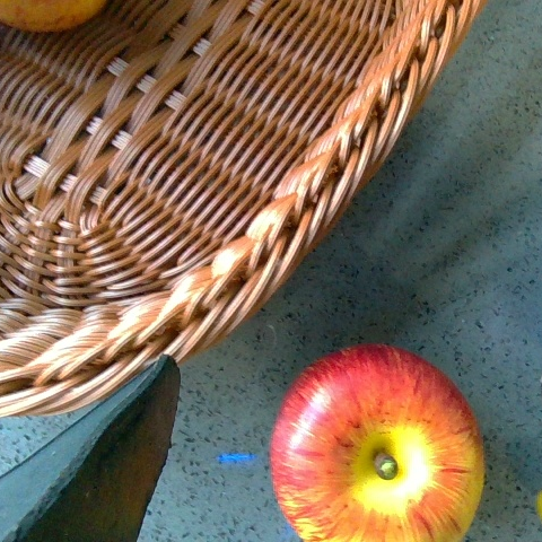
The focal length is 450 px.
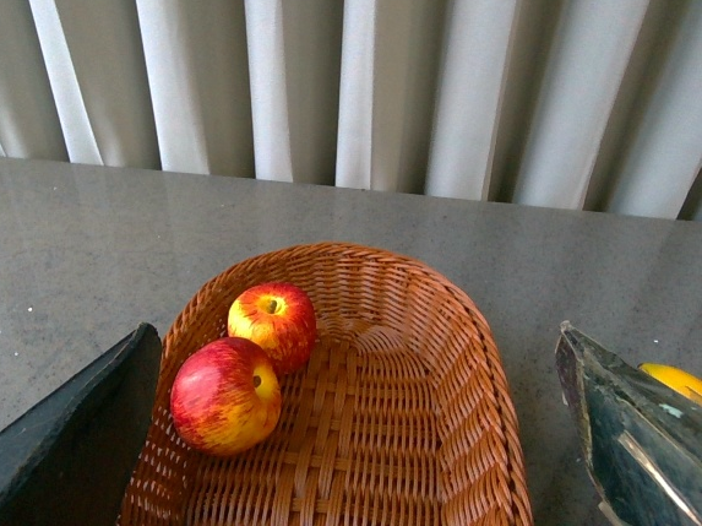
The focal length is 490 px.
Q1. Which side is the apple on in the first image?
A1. right

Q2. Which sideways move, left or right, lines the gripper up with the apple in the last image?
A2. left

